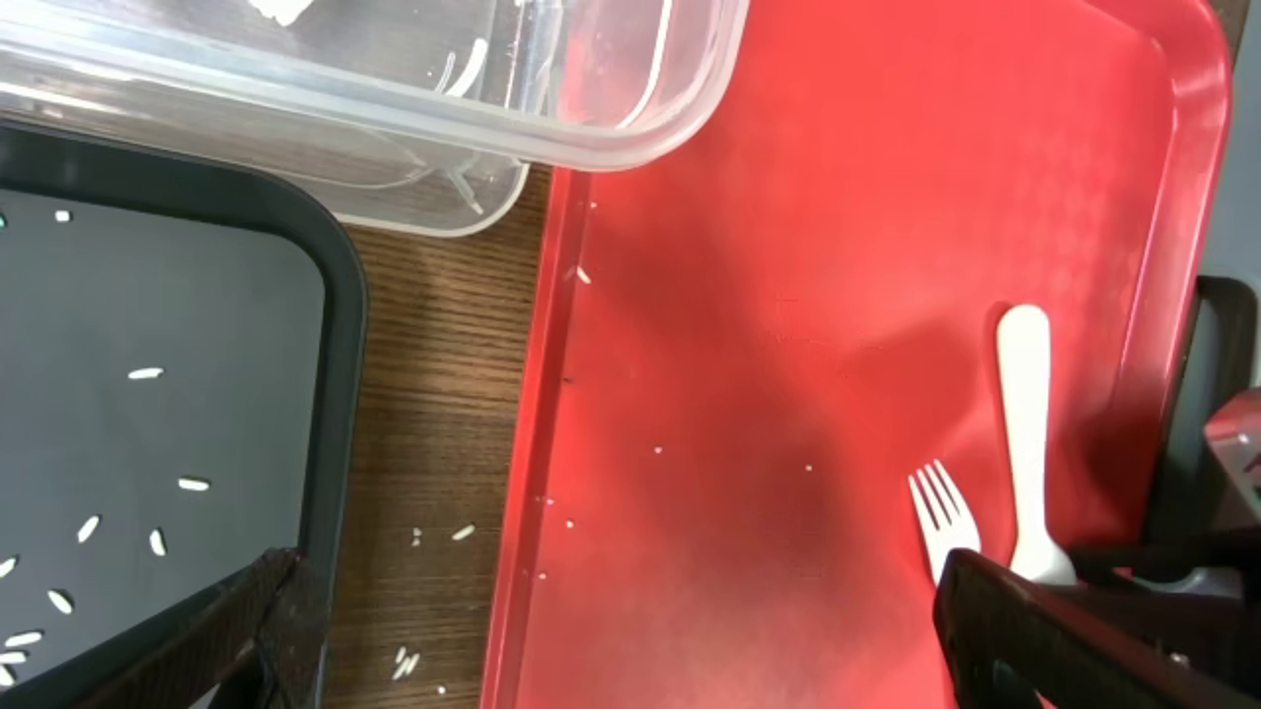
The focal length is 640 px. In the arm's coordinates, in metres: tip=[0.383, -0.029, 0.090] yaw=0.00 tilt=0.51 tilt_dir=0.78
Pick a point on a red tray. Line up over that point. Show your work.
Red tray: at (948, 166)
Spot straight below the gripper: (499, 435)
Offset right in the picture ≈ 0.168 m
Offset up in the picture ≈ 0.090 m
Picture right, in the arm's axes = (cos(yaw), sin(yaw)) = (cos(0.00), sin(0.00)) = (1.000, 0.000)
Picture up, in the arm's axes = (-sin(yaw), cos(yaw)) = (0.000, 1.000)
Move = offset right · picture right + offset up · picture up = 0.168 · (1.000, 0.000) + 0.090 · (0.000, 1.000) = (0.168, 0.090) m
Goal = tip + move = (0.383, -0.029) + (0.168, 0.090) = (0.551, 0.061) m
Length of the move = √(0.168² + 0.090²) = 0.191 m
Lined up before the move (within 0.02 m)? 0.191 ≥ 0.02, so no
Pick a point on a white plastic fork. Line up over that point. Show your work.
White plastic fork: at (948, 528)
Spot straight below the gripper: (499, 435)
Offset right in the picture ≈ 0.177 m
Offset up in the picture ≈ -0.051 m
Picture right, in the arm's axes = (cos(yaw), sin(yaw)) = (cos(0.00), sin(0.00)) = (1.000, 0.000)
Picture up, in the arm's axes = (-sin(yaw), cos(yaw)) = (0.000, 1.000)
Move = offset right · picture right + offset up · picture up = 0.177 · (1.000, 0.000) + (-0.051) · (0.000, 1.000) = (0.177, -0.051) m
Goal = tip + move = (0.383, -0.029) + (0.177, -0.051) = (0.560, -0.080) m
Length of the move = √(0.177² + (-0.051)²) = 0.184 m
Lined up before the move (within 0.02 m)? 0.184 ≥ 0.02, so no
